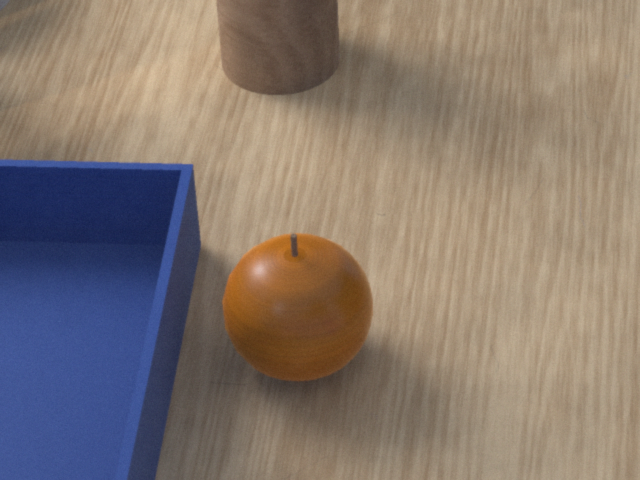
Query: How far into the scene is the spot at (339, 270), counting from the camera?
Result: ~0.828 metres
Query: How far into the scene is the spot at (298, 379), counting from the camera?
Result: ~0.837 metres
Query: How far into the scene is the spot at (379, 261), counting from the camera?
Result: ~0.909 metres
